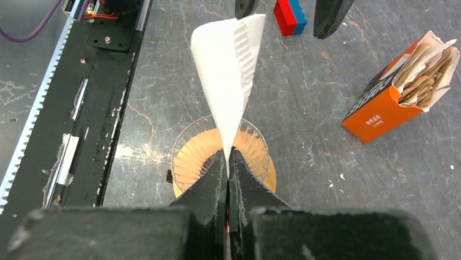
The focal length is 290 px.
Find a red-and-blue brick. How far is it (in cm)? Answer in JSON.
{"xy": [288, 14], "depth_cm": 52.5}
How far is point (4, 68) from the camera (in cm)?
44.3
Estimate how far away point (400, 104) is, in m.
0.369
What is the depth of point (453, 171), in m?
0.480
